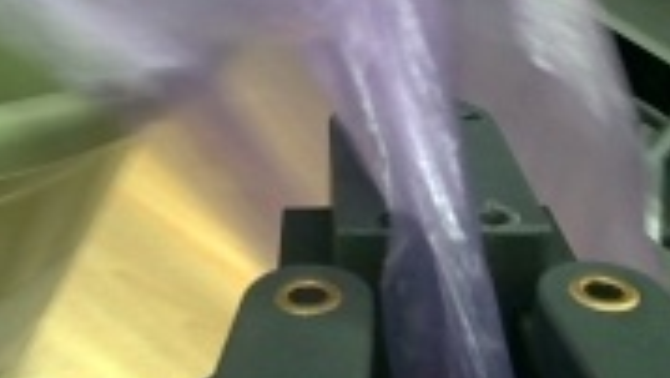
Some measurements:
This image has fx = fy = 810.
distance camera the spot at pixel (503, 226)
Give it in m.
0.083
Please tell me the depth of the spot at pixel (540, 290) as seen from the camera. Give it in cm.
7.4
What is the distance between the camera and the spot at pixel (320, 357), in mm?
67
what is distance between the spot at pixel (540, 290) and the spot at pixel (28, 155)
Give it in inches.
3.8
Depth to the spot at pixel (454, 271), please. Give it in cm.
8.2
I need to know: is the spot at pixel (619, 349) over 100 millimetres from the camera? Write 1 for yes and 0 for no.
0
